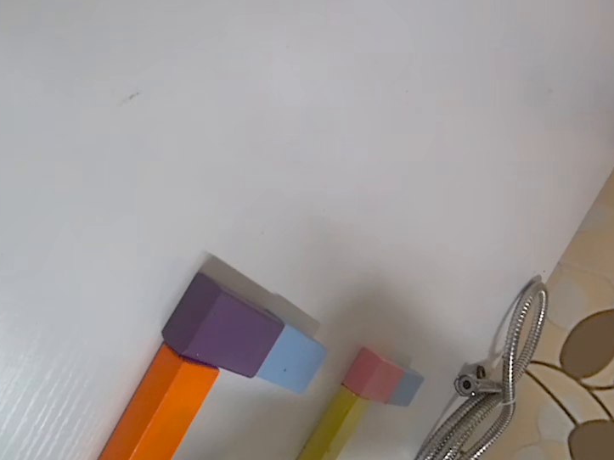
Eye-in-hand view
What's the z-distance of the pink block near (374, 371) from the camera? No need to be exact. about 392 millimetres
Is the spot at (228, 353) at less than 600 millimetres from the camera? Reply YES or NO. YES
the depth at the long yellow block near (321, 451)? No need to be exact. about 383 millimetres
